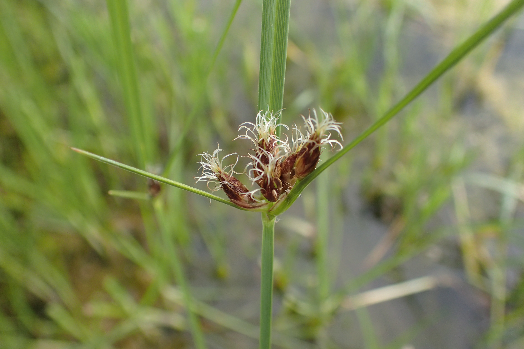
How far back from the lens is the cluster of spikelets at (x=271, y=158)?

Approximately 6.6 cm.

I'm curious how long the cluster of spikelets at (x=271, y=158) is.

Best guess, 2.7 cm.

